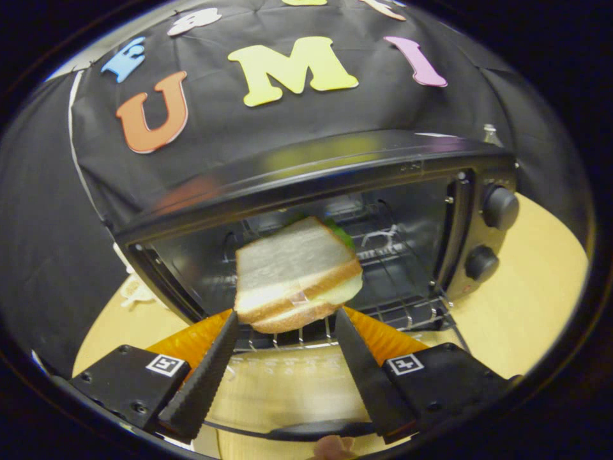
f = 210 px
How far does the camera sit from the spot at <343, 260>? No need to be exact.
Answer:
Approx. 151 millimeters.
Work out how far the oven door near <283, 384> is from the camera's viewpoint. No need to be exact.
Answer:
Approx. 144 millimeters.
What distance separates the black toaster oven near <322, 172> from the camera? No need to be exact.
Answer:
Approx. 94 millimeters.
